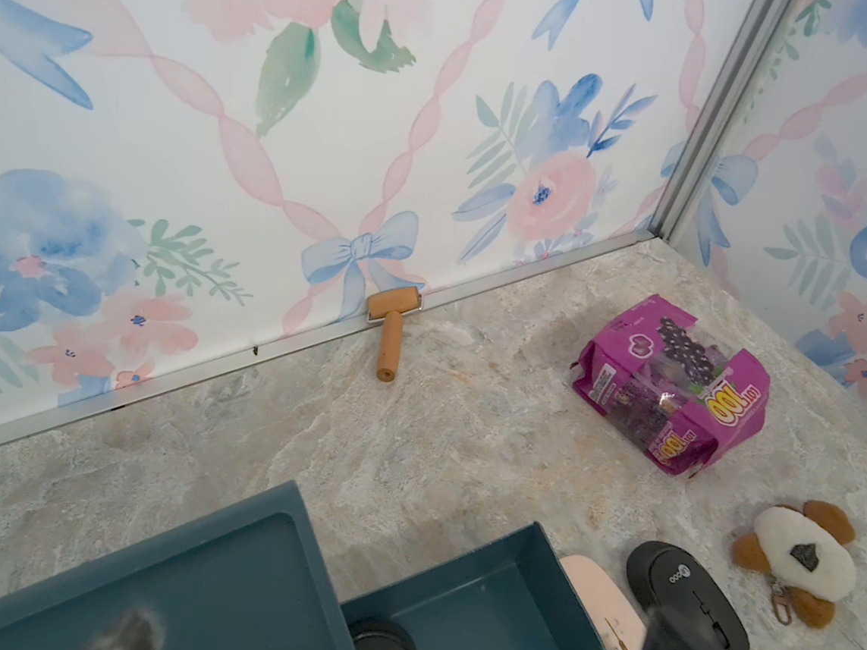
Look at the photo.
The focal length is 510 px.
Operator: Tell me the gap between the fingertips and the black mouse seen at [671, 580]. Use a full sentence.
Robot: The black mouse seen at [671, 580] sits 38.9 cm from the gripper's fingertips.
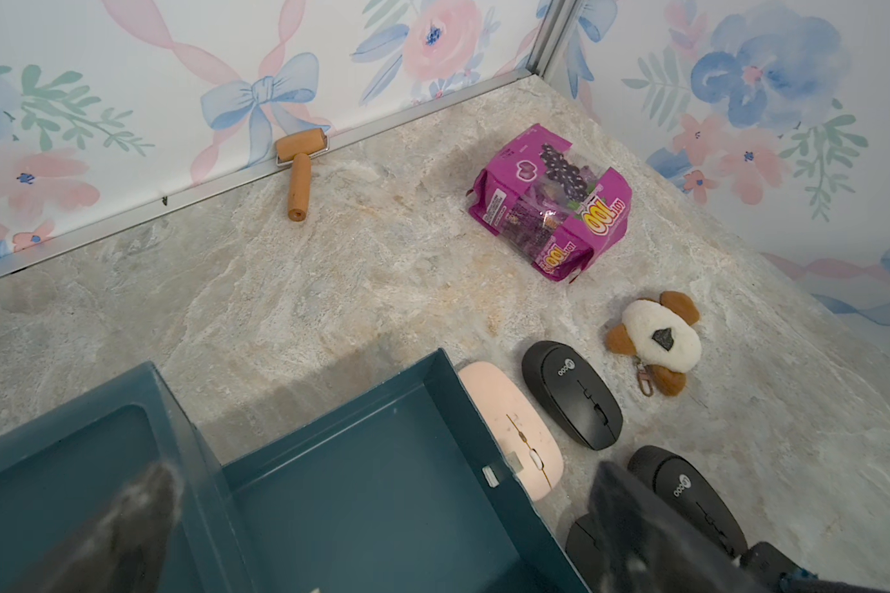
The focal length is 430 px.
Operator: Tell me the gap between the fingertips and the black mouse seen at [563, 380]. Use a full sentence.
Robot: The black mouse seen at [563, 380] sits 34.1 cm from the gripper's fingertips.
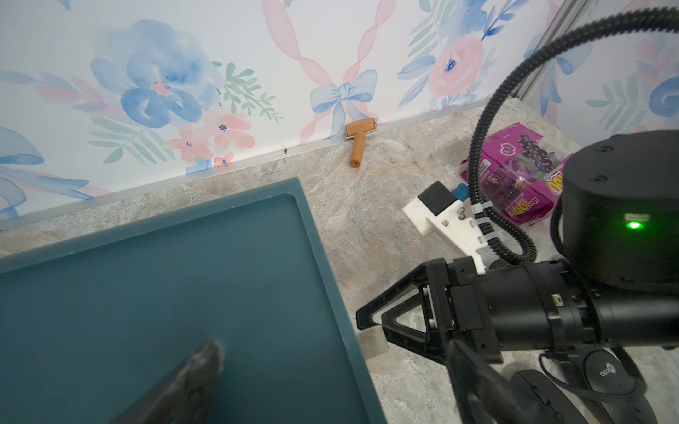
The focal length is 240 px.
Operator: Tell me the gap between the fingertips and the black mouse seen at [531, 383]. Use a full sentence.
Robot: The black mouse seen at [531, 383] sits 30.7 cm from the gripper's fingertips.
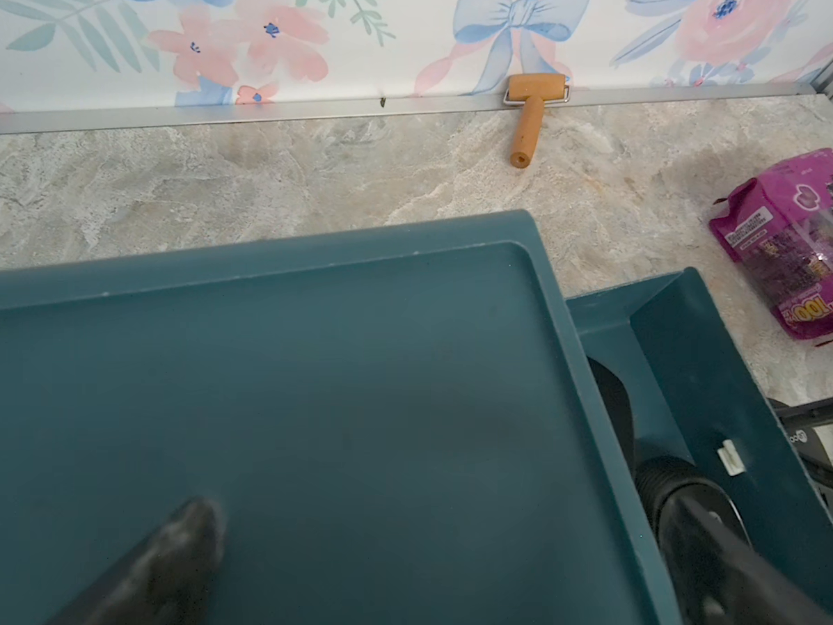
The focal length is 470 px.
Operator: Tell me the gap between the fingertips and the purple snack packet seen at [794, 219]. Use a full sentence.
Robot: The purple snack packet seen at [794, 219] sits 44.3 cm from the gripper's fingertips.
